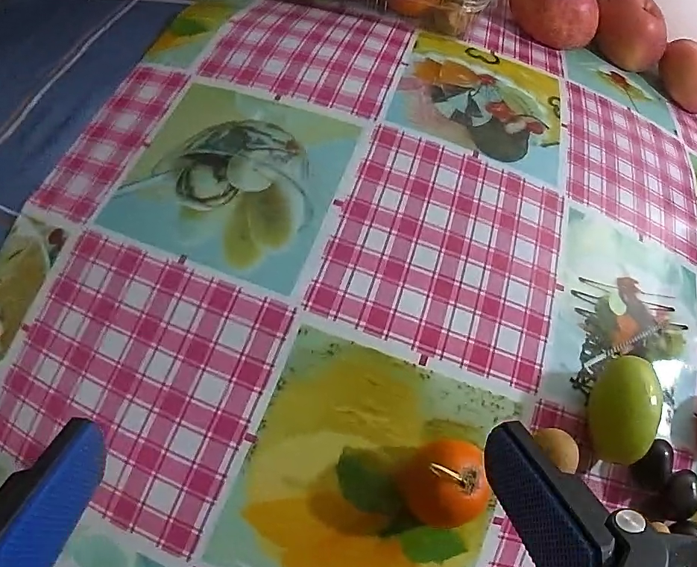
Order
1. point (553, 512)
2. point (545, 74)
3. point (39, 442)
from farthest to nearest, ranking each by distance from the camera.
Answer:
point (545, 74) > point (39, 442) > point (553, 512)

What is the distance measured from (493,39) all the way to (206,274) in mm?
289

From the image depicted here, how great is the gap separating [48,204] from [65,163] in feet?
0.10

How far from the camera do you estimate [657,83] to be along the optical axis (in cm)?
33.7

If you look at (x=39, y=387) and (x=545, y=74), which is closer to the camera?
(x=39, y=387)

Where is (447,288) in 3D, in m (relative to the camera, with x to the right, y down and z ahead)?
(0.049, 0.002, 0.221)

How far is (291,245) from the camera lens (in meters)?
0.22

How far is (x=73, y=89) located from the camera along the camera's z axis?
0.833 feet

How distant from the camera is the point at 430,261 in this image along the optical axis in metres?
0.23

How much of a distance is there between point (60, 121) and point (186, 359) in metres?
0.19

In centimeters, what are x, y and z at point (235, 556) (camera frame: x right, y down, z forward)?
(-4.4, 11.2, 16.0)

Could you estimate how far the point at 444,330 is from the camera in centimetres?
21.2

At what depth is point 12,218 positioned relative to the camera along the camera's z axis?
0.21 meters

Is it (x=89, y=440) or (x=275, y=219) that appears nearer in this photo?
(x=89, y=440)

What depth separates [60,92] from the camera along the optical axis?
0.827 feet

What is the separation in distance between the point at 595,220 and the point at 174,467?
26.5 centimetres

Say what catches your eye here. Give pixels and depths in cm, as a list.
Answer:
- stem (447, 474): 15.5 cm

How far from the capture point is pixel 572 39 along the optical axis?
304 mm
